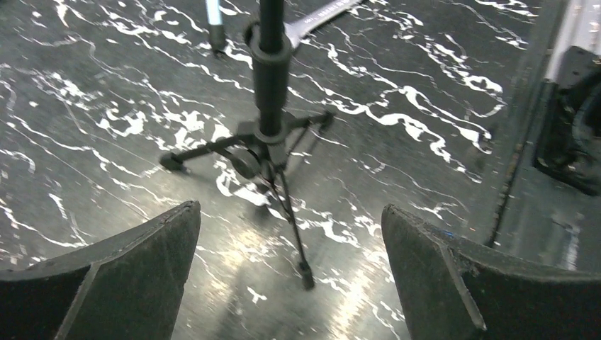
Which do the jaws come closer to, the black mic tripod or the silver wrench located at 301,27?
the black mic tripod
